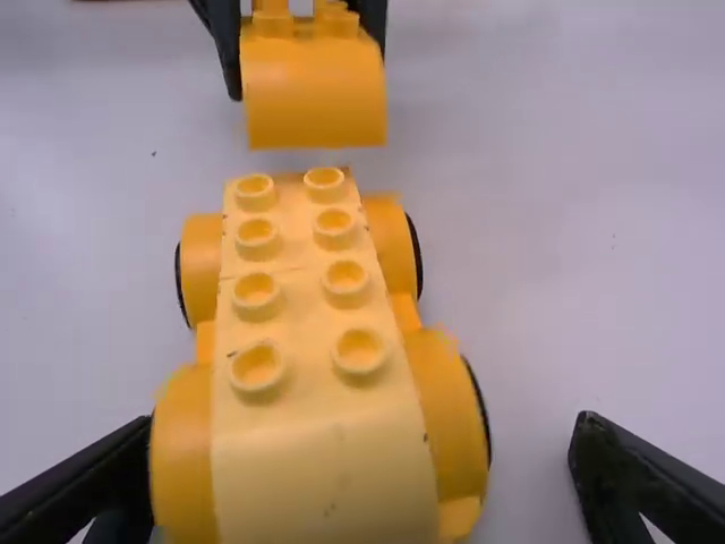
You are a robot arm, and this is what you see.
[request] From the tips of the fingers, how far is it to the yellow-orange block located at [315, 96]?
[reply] 76 mm
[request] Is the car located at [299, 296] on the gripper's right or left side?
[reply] left
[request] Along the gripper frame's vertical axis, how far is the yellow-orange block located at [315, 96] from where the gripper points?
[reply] 66 mm up
